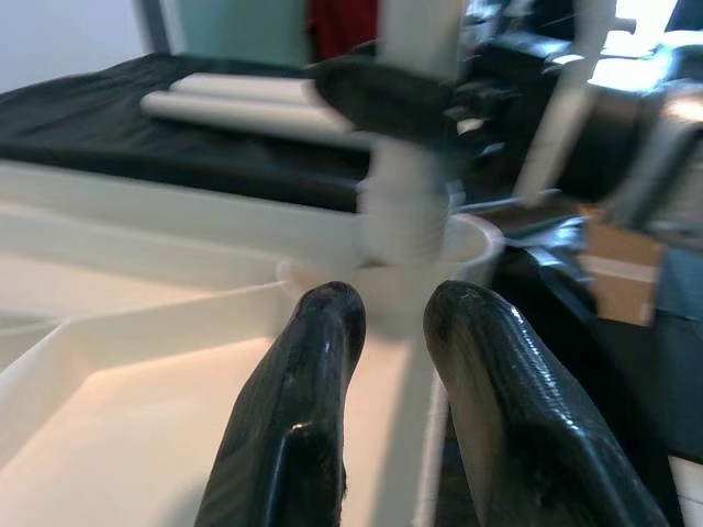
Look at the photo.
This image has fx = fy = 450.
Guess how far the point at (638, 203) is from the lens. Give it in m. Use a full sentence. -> The point at (638, 203) appears at a camera distance of 0.172 meters.
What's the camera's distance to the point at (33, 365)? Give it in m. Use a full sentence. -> In camera coordinates, the point at (33, 365) has a depth of 0.176 meters.
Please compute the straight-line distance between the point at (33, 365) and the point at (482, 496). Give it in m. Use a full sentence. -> The distance separating the point at (33, 365) and the point at (482, 496) is roughly 0.183 meters.
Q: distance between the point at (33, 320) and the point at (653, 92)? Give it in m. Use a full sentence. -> Measured in 3D, the distance from the point at (33, 320) to the point at (653, 92) is 0.272 meters.
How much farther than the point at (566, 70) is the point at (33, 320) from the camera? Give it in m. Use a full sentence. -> The depth gap between the point at (566, 70) and the farther point at (33, 320) is 0.044 meters.
